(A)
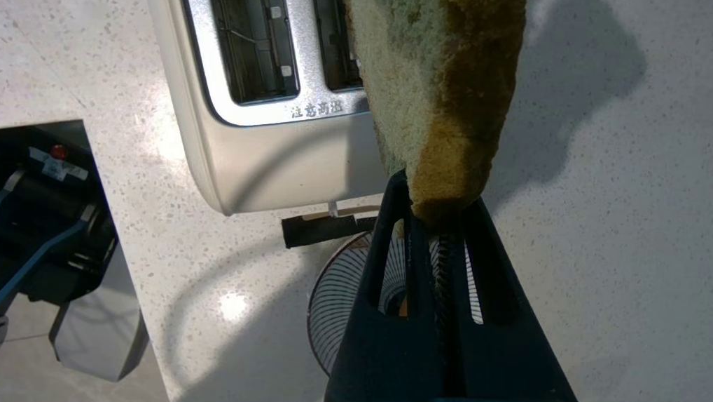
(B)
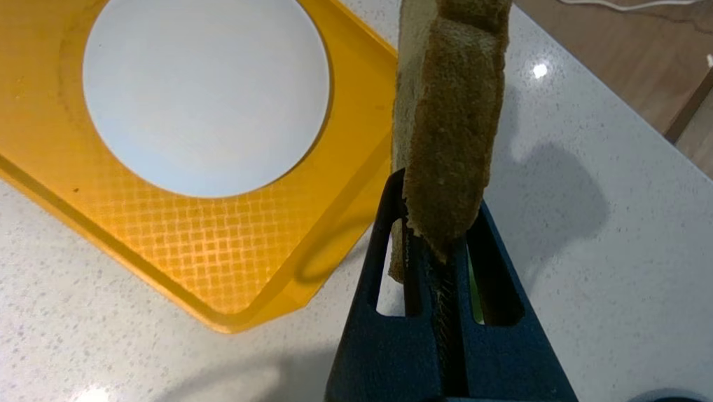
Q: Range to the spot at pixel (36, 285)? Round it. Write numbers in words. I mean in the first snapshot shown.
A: One hundred thirteen centimetres
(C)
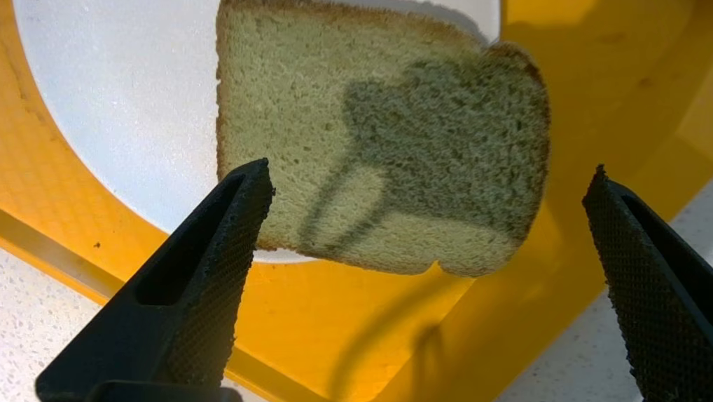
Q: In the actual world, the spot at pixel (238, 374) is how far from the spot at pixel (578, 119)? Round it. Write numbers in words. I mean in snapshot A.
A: Thirty-nine centimetres
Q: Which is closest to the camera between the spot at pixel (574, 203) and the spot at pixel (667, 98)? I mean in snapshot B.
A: The spot at pixel (574, 203)
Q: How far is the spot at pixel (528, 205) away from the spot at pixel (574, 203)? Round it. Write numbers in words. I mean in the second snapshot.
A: Five centimetres
